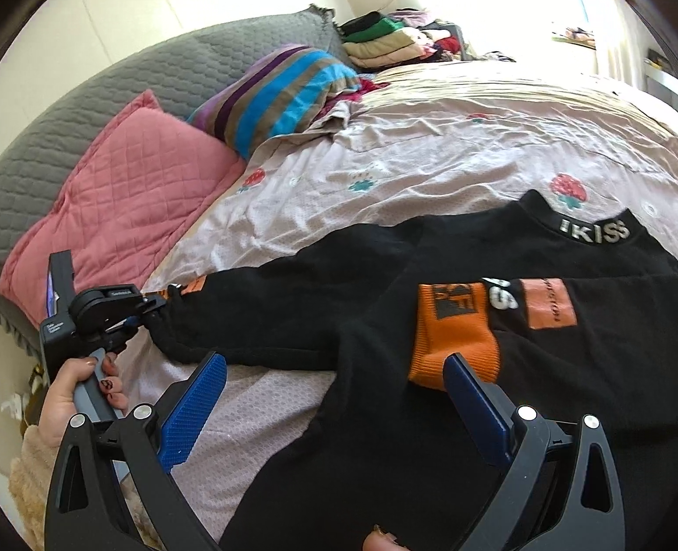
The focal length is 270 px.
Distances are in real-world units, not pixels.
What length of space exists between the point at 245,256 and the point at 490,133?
0.44 meters

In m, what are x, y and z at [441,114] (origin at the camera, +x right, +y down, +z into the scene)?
(0.210, -0.329, 0.446)

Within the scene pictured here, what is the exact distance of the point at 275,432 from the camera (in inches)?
6.48

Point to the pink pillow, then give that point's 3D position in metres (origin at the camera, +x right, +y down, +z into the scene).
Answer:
[118, 191], at (-0.505, -0.198, 0.441)

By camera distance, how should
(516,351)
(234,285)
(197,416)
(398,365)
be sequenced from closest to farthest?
1. (197,416)
2. (516,351)
3. (398,365)
4. (234,285)

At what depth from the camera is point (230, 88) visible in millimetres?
621

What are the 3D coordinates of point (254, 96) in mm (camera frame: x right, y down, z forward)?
(-221, -474, 571)

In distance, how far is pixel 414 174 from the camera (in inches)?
12.97

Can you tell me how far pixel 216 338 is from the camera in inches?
9.61

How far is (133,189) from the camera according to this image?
46.1 centimetres

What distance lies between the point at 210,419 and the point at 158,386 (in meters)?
0.10

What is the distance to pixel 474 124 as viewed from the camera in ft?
1.27

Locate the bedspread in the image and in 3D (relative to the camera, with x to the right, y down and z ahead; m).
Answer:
[425,147], at (0.139, -0.206, 0.381)

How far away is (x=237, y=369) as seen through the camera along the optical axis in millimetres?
216

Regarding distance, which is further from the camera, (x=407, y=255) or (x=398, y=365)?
(x=407, y=255)

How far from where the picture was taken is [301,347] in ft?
0.65

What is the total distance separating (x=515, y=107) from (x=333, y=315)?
22.45 inches

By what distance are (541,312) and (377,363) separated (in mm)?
128

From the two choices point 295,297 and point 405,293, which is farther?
point 295,297
